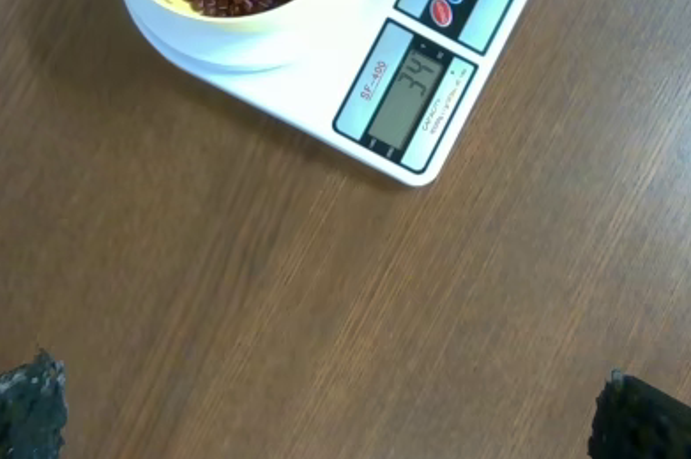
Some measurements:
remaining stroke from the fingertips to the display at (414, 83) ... 232 millimeters
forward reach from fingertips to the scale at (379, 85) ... 231 millimeters
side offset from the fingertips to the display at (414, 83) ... right by 40 millimeters
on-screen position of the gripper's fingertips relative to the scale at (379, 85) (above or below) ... below
